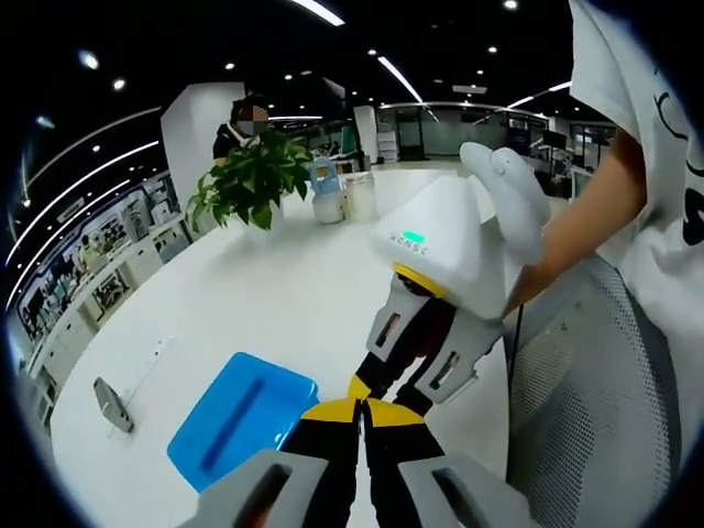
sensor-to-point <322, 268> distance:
18.9 inches.
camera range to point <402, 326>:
6.1 inches.
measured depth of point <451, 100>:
160.3 inches.
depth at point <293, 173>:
21.9 inches.
